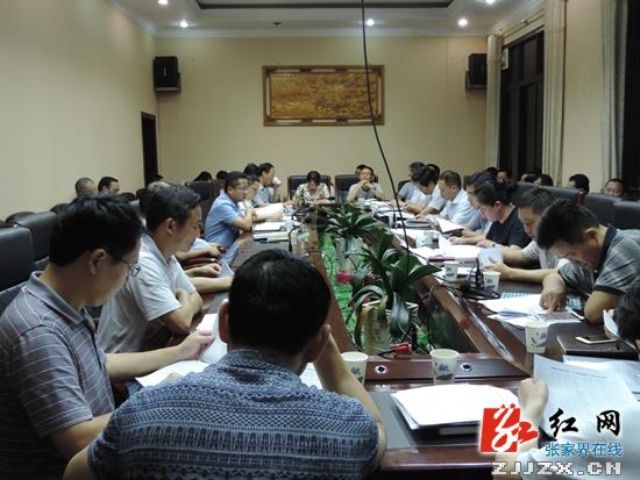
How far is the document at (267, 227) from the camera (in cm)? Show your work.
Edge pixels: (253, 226), (285, 225)
Physical size: about 26.0 cm
Apparent size = sqrt((285 - 253)^2 + (226 - 225)^2) = 32 px
Focal length: about 650 px
Depth = focal length * physical size / apparent size = 650 * 26.0 / 32 = 528.1 cm
